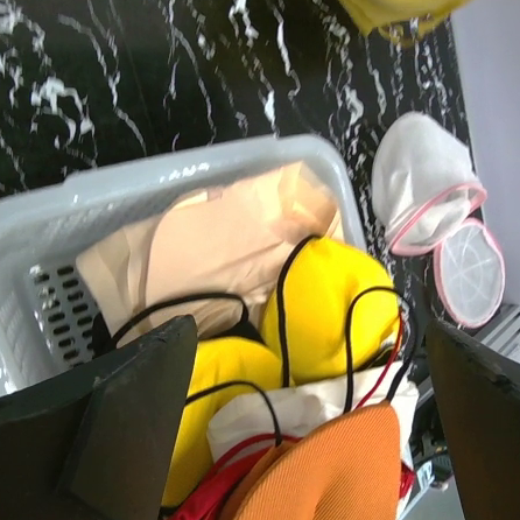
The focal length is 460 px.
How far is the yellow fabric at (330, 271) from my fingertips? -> 0.161 metres
